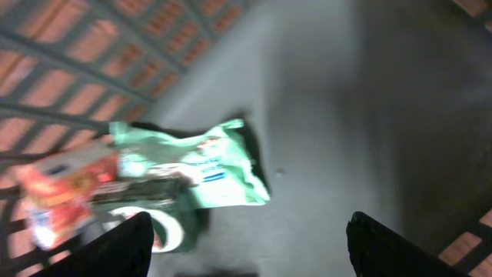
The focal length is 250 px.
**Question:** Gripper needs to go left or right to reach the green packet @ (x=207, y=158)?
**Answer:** The green packet @ (x=207, y=158)? left.

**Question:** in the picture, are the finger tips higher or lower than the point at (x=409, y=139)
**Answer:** In the picture, the finger tips appear lower than the point at (x=409, y=139).

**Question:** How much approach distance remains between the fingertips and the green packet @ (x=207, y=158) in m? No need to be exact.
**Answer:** 0.09 m or so.

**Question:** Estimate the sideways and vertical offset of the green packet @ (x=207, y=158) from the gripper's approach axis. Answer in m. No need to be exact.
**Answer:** Move the gripper 0.03 m to the left and 0.02 m down.

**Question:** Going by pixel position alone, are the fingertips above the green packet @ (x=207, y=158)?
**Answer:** No.

